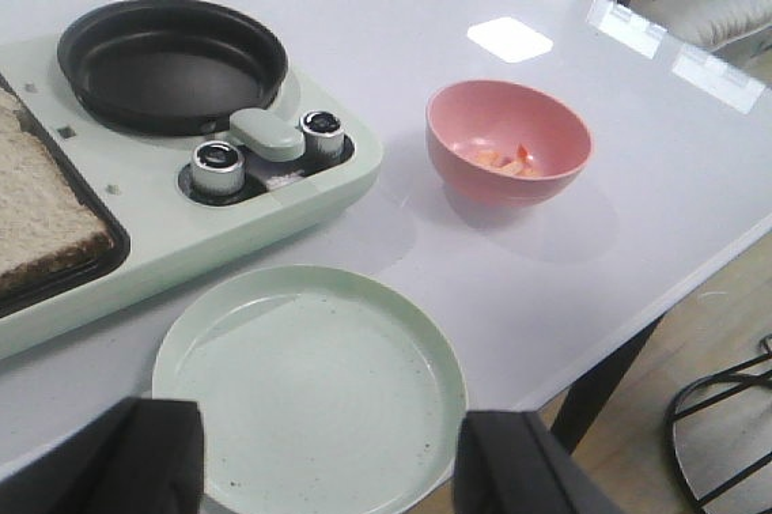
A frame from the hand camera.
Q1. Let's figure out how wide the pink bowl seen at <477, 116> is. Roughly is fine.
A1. Something like 13 cm.

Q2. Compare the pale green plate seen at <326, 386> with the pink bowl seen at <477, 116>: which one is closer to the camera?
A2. The pale green plate, I think.

